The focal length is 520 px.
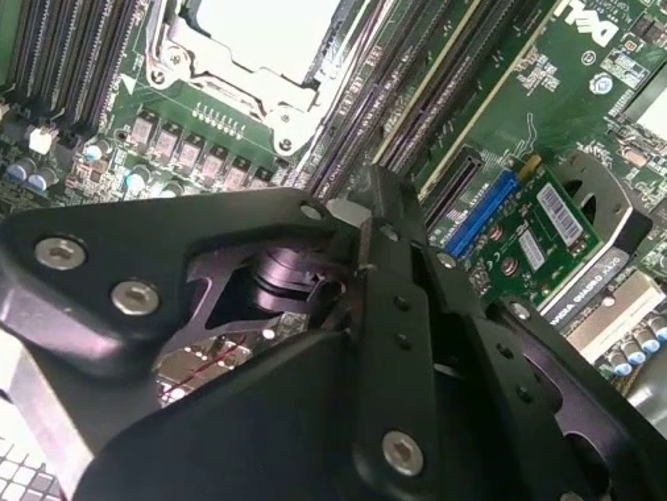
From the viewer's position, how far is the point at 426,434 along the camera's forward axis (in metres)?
0.07

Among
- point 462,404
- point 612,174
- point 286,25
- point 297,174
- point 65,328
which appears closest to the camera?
point 65,328

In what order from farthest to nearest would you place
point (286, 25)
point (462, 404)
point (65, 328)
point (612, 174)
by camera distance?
point (286, 25) > point (612, 174) > point (462, 404) > point (65, 328)

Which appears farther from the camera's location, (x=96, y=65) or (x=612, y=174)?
(x=96, y=65)

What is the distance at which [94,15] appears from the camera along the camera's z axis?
18.9 centimetres

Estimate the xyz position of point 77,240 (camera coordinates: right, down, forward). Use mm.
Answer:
(-38, -2, 79)

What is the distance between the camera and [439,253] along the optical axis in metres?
0.14

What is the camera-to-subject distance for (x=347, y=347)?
0.09 meters

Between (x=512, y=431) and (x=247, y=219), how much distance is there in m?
0.06

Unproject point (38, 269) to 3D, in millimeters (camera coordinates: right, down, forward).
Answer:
(-39, 3, 71)

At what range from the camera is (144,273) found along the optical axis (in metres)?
0.08

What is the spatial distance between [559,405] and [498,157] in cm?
12.5

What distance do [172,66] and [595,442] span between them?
182 mm

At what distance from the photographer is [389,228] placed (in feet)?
0.42

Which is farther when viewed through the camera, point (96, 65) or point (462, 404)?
point (96, 65)

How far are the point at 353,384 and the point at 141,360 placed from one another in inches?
1.16

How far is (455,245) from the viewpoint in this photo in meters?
0.23

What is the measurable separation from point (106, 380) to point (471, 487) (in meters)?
0.05

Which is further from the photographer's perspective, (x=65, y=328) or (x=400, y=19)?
(x=400, y=19)

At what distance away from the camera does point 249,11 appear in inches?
7.11

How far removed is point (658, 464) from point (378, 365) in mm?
56

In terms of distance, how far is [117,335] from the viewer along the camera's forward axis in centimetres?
6.9

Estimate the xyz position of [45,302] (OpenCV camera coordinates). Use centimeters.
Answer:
(-3.7, 0.7, 6.8)
